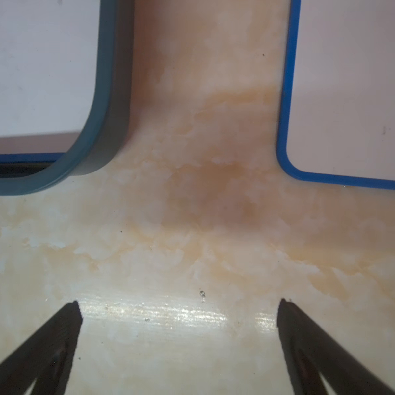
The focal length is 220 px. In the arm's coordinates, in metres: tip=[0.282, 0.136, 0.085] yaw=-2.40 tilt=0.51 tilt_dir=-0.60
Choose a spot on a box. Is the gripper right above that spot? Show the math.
Box: at (105, 102)
Spot straight below the gripper: (188, 267)
Gap right in the image ≈ -0.034 m
Gap up in the image ≈ 0.091 m
Image right, in the arm's axes = (cos(yaw), sin(yaw)) = (cos(-2.40), sin(-2.40)) = (-0.737, -0.675)
Image up, in the arm's axes = (-sin(yaw), cos(yaw)) = (0.675, -0.737)
Move = gap right · image right + gap up · image up = -0.034 · (-0.737, -0.675) + 0.091 · (0.675, -0.737) = (0.086, -0.044) m
New position = tip + move = (0.282, 0.136) + (0.086, -0.044) = (0.368, 0.092) m
Length of the move = √(0.086² + (-0.044)²) = 0.097 m
Lined up (within 0.02 m)? 0.097 ≥ 0.02, so no
